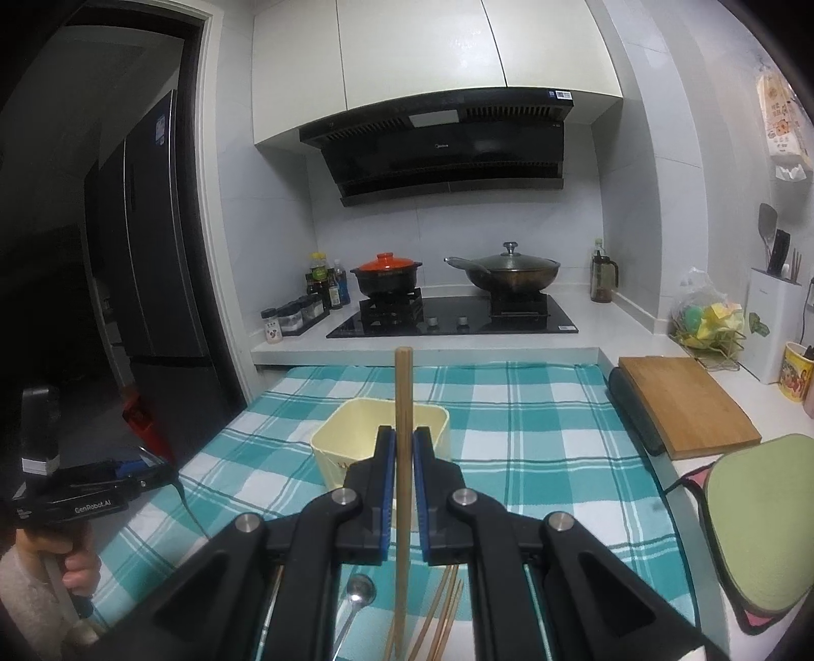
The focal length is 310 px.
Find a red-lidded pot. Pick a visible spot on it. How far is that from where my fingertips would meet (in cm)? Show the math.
Where the fingertips would meet: at (404, 438), depth ≈ 12.9 cm
Red-lidded pot: at (385, 276), depth ≈ 98.3 cm
Forward = object depth − fingertip depth = 98.3 − 12.9 = 85.4 cm
Right of the fingertips ≈ -5.2 cm
Down from the fingertips ≈ -27.8 cm
Straight-line distance = √(forward² + right² + down²) = √(85.4² + (-5.2)² + (-27.8)²) = 90.0 cm
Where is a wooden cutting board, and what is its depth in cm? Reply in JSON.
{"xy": [662, 389], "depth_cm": 41.0}
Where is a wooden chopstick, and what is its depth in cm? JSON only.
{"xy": [442, 583], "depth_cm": 28.1}
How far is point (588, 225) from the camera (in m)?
1.017
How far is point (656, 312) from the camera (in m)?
0.666
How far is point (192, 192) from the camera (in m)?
0.691
